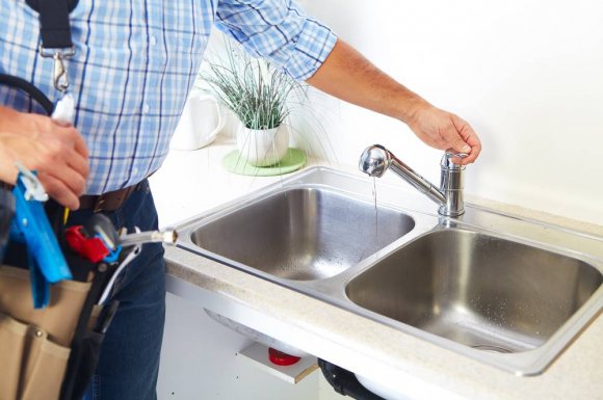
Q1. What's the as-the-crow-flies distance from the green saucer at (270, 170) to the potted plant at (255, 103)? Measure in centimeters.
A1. Somewhere around 14.2 centimeters.

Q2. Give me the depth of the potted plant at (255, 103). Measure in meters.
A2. Depth: 2.236 meters.

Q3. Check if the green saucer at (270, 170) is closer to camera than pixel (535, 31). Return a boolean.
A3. false

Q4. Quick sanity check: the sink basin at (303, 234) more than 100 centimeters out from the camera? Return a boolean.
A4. true

